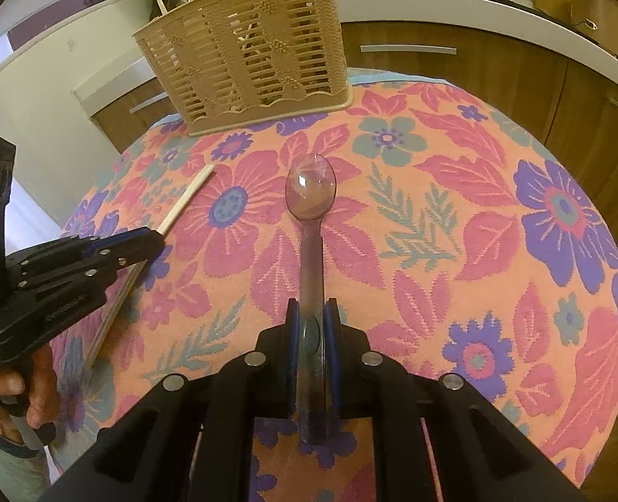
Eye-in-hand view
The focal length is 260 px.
Depth-wise, point x=252, y=342 or point x=416, y=147: which comes first?
point x=252, y=342
Depth-wise, point x=494, y=127 or point x=143, y=112: which comes first?
point x=494, y=127
Depth-wise, point x=526, y=251 or point x=235, y=95: which comes first?
point x=526, y=251
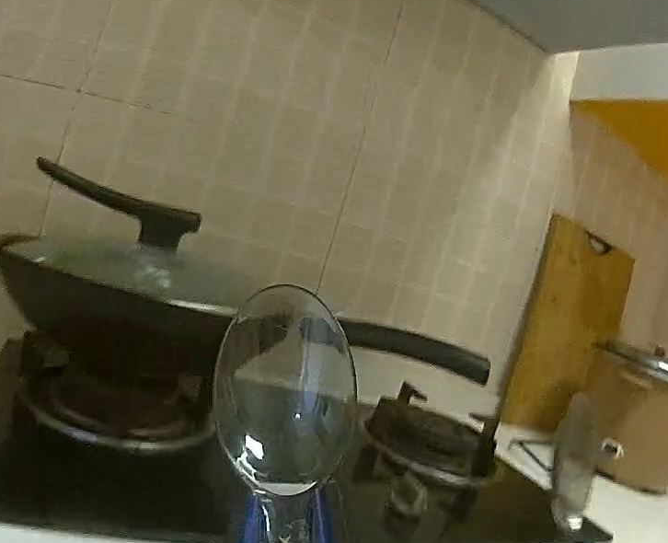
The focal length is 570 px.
Depth-wise, point x=13, y=221 or point x=261, y=121: which comes first?
point x=13, y=221
Depth-wise, point x=593, y=529 or point x=99, y=194: which comes first?
point x=99, y=194
Depth-wise, point x=204, y=298 or point x=463, y=192: which comes first?
point x=204, y=298
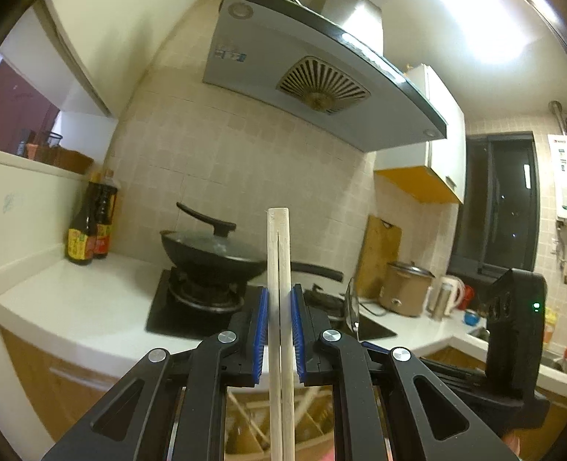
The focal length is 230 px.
Depth-wise, point x=448, y=266 or point x=437, y=281: which comes first?
point x=437, y=281
Depth-wise, point x=407, y=336 or point x=295, y=112: which comes first?
point x=407, y=336
Depth-wise, point x=334, y=65 or point x=317, y=203: which comes first?
point x=334, y=65
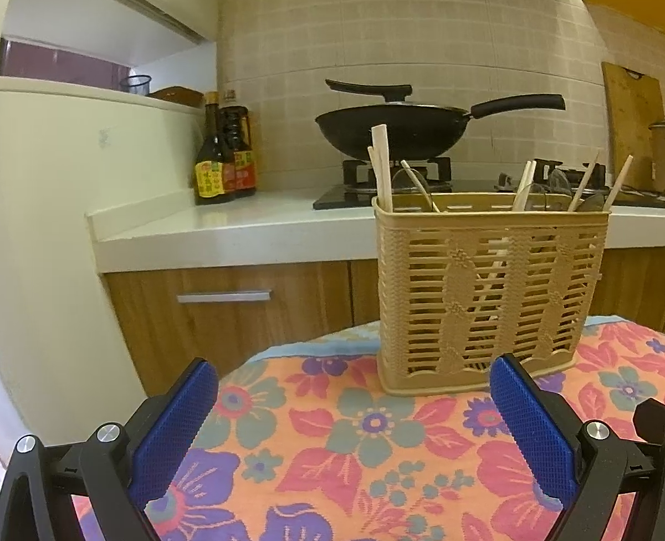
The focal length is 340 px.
Depth-wise, point x=469, y=23 or point x=615, y=201: which comes first?
point x=615, y=201
Depth-wise, point x=359, y=301 or point x=437, y=115: which comes first?
point x=359, y=301
Depth-wise, point x=325, y=506 or point x=360, y=333: which comes first?
point x=325, y=506
